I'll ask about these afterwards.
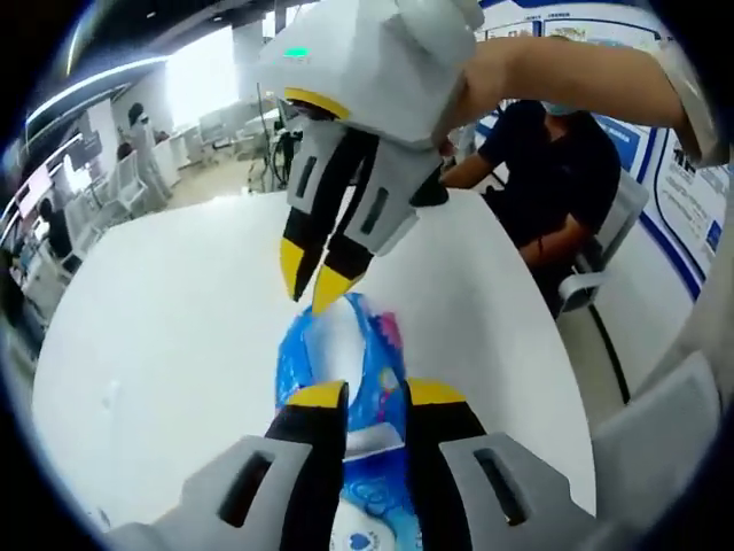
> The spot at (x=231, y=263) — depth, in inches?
~12.2 inches.
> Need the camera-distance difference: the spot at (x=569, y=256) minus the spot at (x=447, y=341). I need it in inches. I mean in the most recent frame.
~12.6 inches.
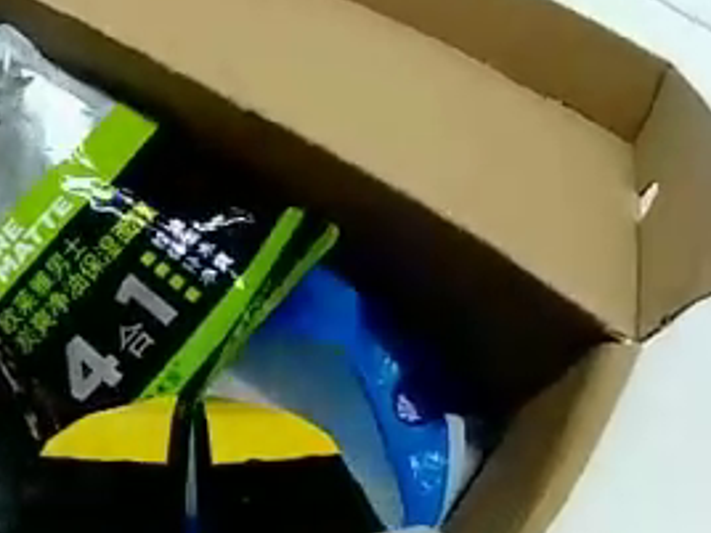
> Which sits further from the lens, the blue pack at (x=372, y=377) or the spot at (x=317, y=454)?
The blue pack at (x=372, y=377).
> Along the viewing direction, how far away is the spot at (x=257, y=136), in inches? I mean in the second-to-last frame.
~66.4 inches.
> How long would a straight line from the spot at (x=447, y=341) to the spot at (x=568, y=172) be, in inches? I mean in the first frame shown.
~25.0 inches.
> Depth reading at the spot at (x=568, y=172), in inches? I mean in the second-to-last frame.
~18.8 inches.
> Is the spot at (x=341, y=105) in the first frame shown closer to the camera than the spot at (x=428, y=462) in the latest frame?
Yes.
